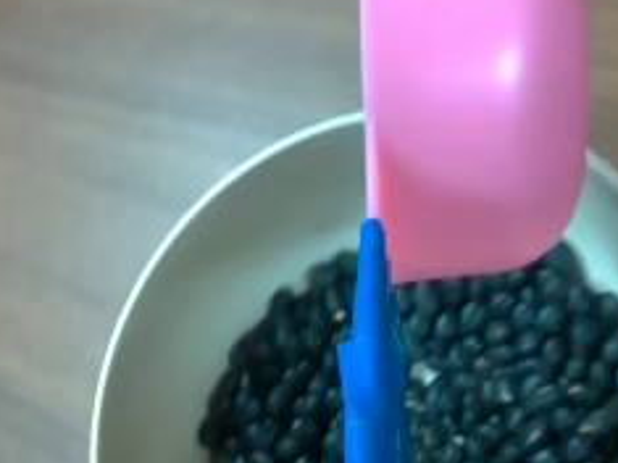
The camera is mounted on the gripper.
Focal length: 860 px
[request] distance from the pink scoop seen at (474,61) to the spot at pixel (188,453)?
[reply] 0.181 m
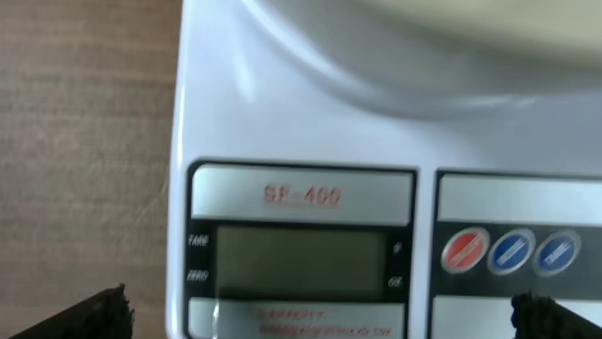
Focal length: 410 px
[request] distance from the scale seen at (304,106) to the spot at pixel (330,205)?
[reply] 0.030 m
